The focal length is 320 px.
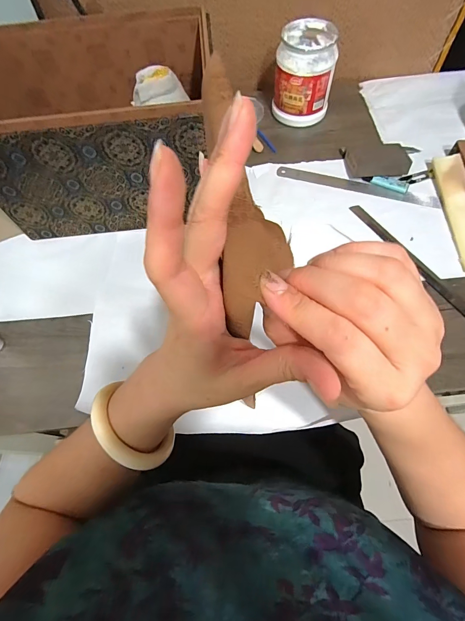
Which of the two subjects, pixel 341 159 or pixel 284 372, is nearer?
pixel 284 372

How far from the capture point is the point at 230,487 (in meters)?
0.282

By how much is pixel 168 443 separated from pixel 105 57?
2.071ft

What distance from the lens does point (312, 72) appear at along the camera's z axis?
1.908 feet

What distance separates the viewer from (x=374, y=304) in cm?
13.2

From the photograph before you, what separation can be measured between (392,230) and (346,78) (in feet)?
1.526

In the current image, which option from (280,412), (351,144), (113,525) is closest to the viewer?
(113,525)

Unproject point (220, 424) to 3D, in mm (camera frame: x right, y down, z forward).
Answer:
(-16, 149, 414)

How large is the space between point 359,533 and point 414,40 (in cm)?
91.5

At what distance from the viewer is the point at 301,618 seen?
18.0 cm

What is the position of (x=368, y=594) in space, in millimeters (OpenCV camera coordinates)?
(86, 179, 199)

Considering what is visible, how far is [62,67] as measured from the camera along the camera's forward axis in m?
0.536

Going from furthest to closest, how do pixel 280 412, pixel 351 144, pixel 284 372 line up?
pixel 351 144, pixel 280 412, pixel 284 372

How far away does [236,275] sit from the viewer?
154mm

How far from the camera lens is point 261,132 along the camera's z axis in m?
0.660

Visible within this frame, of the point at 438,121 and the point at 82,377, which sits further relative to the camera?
the point at 438,121

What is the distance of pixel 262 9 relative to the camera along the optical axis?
0.649 m

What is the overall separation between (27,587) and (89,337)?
33.2 centimetres

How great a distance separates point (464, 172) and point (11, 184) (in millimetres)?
736

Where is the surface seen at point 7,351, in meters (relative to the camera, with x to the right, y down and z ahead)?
(-0.338, 0.062, 0.476)

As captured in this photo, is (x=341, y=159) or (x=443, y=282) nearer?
(x=443, y=282)

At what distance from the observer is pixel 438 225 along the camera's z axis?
0.541 m

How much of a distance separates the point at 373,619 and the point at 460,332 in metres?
0.384
